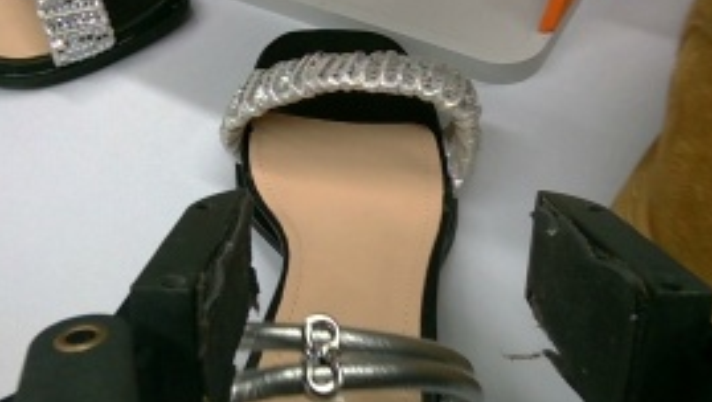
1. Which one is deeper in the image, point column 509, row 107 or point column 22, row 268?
Point column 509, row 107
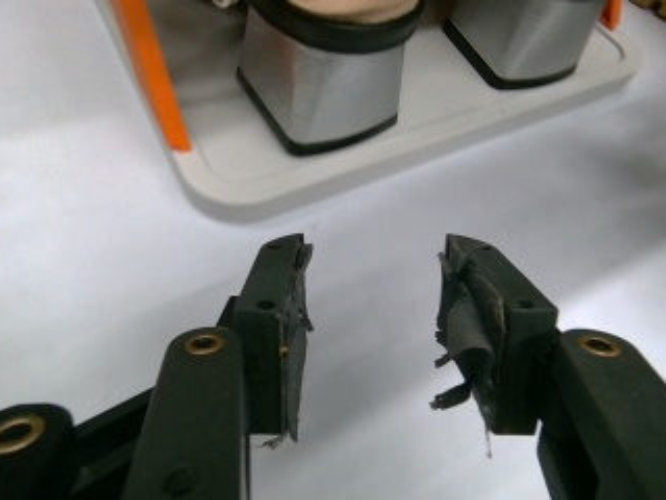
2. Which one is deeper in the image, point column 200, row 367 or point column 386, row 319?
Point column 386, row 319
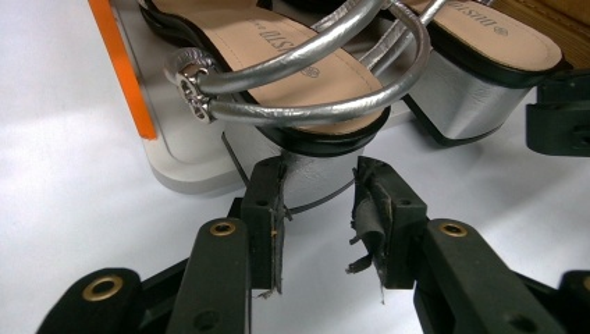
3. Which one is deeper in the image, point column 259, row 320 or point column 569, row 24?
Point column 569, row 24
